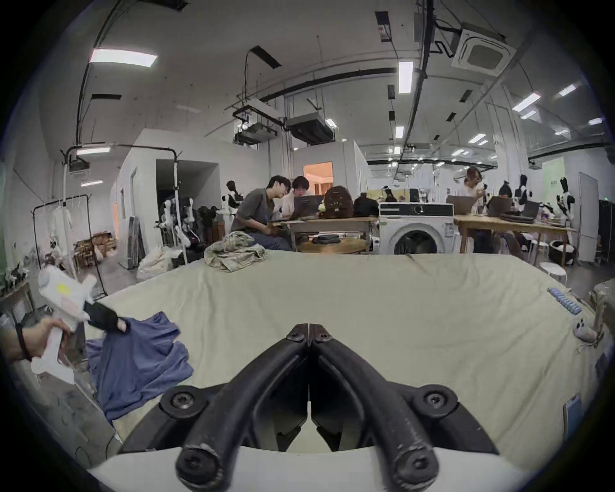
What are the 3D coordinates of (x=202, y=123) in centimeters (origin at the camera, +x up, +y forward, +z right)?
(344.9, 381.5, -293.9)

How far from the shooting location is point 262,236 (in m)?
1.68

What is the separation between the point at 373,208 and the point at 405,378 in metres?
1.37

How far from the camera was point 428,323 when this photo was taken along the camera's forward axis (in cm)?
34.8

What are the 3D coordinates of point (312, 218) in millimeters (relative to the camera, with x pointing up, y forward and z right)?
(229, 1507, 40)

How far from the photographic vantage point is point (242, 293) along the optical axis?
1.912 feet

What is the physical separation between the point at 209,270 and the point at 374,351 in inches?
32.07

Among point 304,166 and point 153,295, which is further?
point 304,166

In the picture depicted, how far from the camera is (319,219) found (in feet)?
4.79

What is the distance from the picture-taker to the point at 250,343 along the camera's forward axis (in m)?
0.35

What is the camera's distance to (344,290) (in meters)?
0.58

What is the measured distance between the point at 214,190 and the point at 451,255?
534.7 centimetres

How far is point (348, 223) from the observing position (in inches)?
56.04

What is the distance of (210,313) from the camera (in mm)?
455

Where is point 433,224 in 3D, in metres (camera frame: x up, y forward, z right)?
(0.159, 1.110, 0.915)

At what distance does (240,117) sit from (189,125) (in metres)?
1.56

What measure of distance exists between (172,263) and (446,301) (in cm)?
341.4

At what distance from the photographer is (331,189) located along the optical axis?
1.45 meters

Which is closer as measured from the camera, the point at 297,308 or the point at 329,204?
the point at 297,308

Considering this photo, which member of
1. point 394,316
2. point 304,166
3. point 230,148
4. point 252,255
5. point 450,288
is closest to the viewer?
point 394,316

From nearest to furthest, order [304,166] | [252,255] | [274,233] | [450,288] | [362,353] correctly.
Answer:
[362,353]
[450,288]
[252,255]
[274,233]
[304,166]

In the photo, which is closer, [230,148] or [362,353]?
[362,353]

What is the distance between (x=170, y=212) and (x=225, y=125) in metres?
3.76
